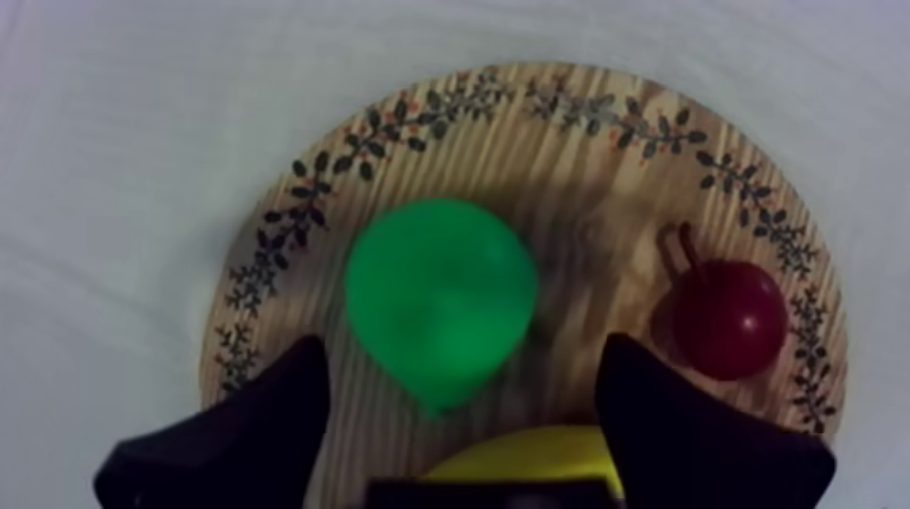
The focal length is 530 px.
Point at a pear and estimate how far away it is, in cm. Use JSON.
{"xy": [440, 298], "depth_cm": 17.1}
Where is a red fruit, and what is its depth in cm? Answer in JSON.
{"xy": [725, 318], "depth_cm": 18.5}
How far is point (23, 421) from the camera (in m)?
0.253
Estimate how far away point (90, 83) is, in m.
0.235
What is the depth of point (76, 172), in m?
0.239
